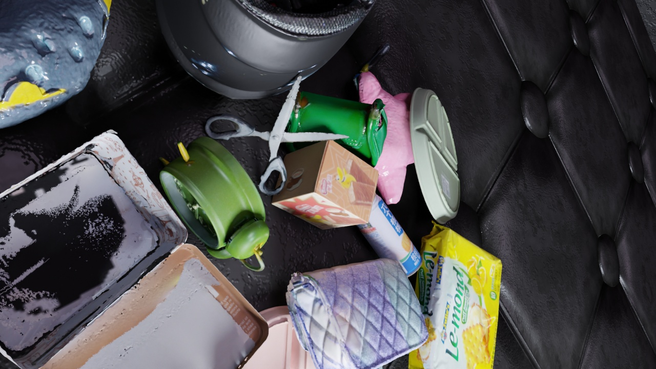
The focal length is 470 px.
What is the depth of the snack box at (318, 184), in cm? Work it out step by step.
Opposite edges: (273, 196), (375, 195)
Physical size parallel to the image plane: about 13.3 cm
Size in pixels = sqrt((375 - 273)^2 + (196 - 195)^2) = 102 px
Depth = focal length * physical size / size in pixels = 470 * 13.3 / 102 = 61.3 cm
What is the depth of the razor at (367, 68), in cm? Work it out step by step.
Opposite edges: (388, 43), (354, 86)
Physical size parallel to the image plane: about 9.0 cm
Size in pixels = sqrt((388 - 354)^2 + (86 - 43)^2) = 55 px
Depth = focal length * physical size / size in pixels = 470 * 9.0 / 55 = 76.9 cm
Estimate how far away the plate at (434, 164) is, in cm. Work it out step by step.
Opposite edges: (423, 88), (445, 222)
Physical size parallel to the image plane: about 22.5 cm
Size in pixels = sqrt((445 - 423)^2 + (222 - 88)^2) = 136 px
Depth = focal length * physical size / size in pixels = 470 * 22.5 / 136 = 77.8 cm
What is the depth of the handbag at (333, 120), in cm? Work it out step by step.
Opposite edges: (296, 101), (386, 137)
Physical size parallel to the image plane: about 12.7 cm
Size in pixels = sqrt((386 - 296)^2 + (137 - 101)^2) = 97 px
Depth = focal length * physical size / size in pixels = 470 * 12.7 / 97 = 61.5 cm
